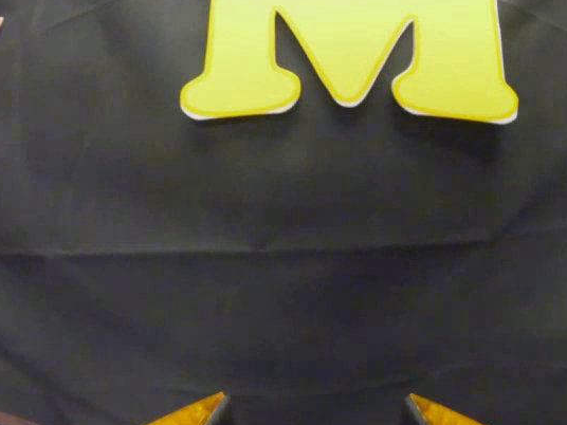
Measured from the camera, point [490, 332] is forty-five centimetres away.
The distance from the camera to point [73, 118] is thirty-three centimetres.
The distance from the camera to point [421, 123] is thirty-four centimetres.
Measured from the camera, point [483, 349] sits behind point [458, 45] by seventeen centimetres.
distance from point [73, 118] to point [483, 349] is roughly seventy-two centimetres
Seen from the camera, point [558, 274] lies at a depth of forty-one centimetres.
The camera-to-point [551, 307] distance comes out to forty-three centimetres.
